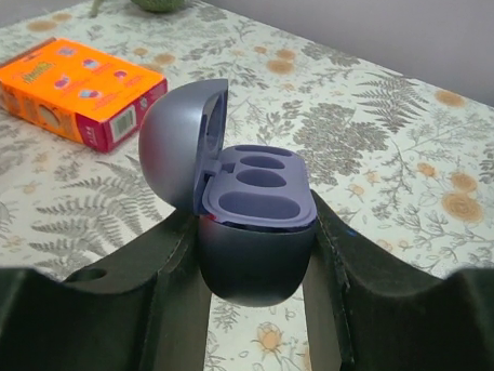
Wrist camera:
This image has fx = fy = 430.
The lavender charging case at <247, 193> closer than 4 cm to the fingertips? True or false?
False
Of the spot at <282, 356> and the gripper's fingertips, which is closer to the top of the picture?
The gripper's fingertips are closer to the top edge than the spot at <282, 356>.
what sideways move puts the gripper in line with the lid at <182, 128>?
Best guess: 1.5 cm left.
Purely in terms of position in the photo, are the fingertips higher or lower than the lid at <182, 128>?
In the photo, the fingertips appear lower than the lid at <182, 128>.
